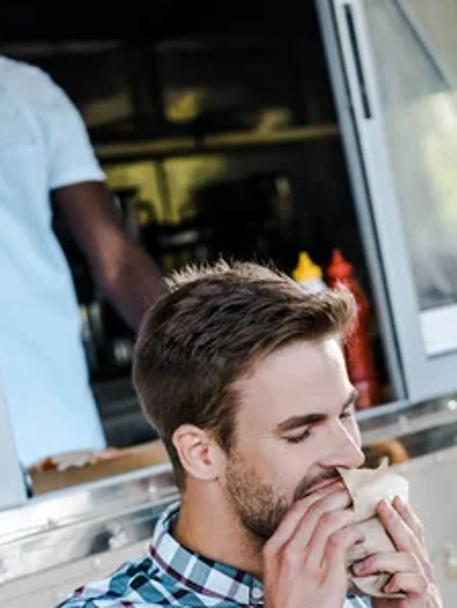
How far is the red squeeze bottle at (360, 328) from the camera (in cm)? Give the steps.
Edge pixels: (336, 249), (374, 406)
Actual span ≈ 36.4 cm
Apparent span = √((374 − 336)² + (406 − 249)²) = 162 px
Focal length ≈ 1470 px
Depth = focal length × actual span ÷ apparent span = 1470 × 36.4 ÷ 162 = 330.3 cm
